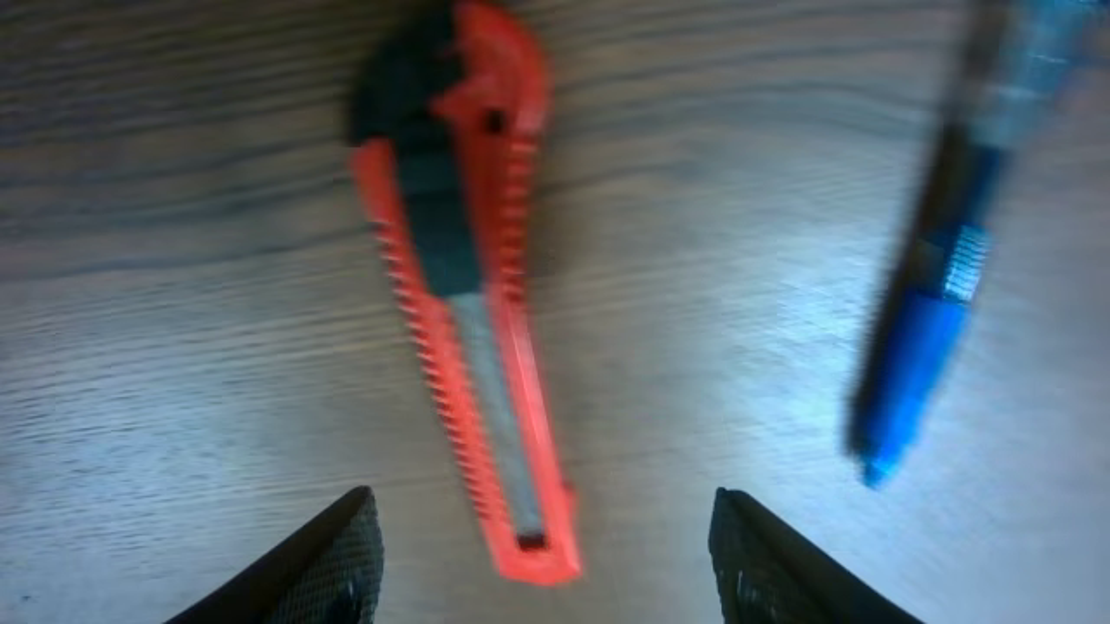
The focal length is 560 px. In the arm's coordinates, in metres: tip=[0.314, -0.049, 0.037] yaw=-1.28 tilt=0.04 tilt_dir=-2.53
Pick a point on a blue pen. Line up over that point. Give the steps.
Blue pen: at (1008, 89)
Where the gripper would land: (548, 363)
Gap right in the picture ≈ 0.088 m
Gap up in the picture ≈ 0.064 m
Picture right, in the arm's axes = (cos(yaw), sin(yaw)) = (cos(-1.28), sin(-1.28)) = (0.287, -0.958)
Picture up, in the arm's axes = (-sin(yaw), cos(yaw)) = (0.958, 0.287)
Move = gap right × picture right + gap up × picture up = 0.088 × (0.287, -0.958) + 0.064 × (0.958, 0.287) = (0.087, -0.066) m
Target = tip + move = (0.314, -0.049) + (0.087, -0.066) = (0.401, -0.115) m
Length of the move = √(0.087² + (-0.066)²) = 0.109 m
Lined up before the move (within 0.02 m)? 0.109 ≥ 0.02, so no
